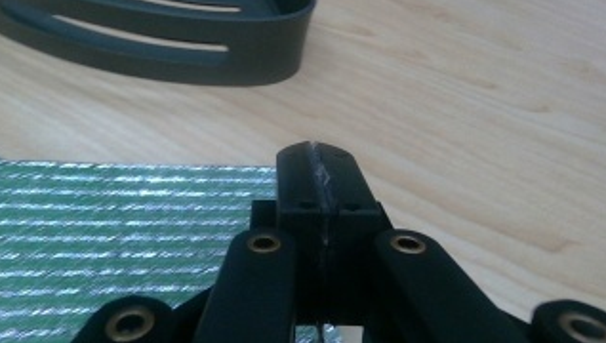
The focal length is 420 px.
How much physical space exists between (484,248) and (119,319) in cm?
17.2

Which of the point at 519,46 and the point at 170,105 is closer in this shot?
the point at 170,105

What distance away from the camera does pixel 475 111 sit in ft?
0.820

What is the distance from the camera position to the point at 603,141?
0.259 metres

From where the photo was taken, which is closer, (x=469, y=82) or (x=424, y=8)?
(x=469, y=82)

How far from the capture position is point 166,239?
0.510 feet

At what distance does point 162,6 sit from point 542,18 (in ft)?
0.969

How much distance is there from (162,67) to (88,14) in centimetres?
4.1

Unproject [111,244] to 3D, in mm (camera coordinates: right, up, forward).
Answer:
(-71, -27, 149)

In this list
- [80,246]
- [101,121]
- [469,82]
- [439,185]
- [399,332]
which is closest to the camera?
[399,332]

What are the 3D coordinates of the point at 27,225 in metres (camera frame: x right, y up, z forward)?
(-0.102, -0.020, 0.146)

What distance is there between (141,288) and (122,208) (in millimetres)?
34

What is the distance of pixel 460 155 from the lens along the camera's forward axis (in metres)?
0.224

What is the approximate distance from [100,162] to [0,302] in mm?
64

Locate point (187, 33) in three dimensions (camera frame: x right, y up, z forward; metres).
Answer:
(-0.053, 0.063, 0.184)

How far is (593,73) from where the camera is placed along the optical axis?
1.007 feet

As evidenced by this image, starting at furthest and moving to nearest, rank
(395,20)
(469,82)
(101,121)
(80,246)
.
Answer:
(395,20) > (469,82) > (101,121) > (80,246)

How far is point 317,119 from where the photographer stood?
0.709 feet

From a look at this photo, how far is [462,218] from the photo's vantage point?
19.9 cm

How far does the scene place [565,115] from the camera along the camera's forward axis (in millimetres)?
267

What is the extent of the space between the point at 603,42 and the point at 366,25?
0.200m

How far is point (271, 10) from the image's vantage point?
266mm
